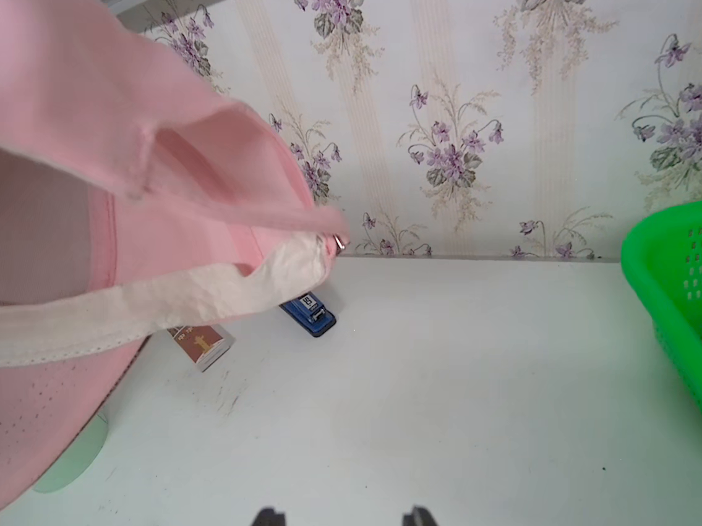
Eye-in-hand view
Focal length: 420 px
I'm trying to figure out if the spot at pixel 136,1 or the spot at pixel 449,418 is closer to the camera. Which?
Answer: the spot at pixel 449,418
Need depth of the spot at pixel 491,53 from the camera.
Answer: around 446 mm
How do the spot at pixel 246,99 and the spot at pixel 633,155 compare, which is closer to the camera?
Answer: the spot at pixel 633,155
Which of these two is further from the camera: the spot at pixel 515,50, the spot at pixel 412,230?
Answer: the spot at pixel 412,230
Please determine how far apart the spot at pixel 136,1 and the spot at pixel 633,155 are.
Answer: around 574 mm
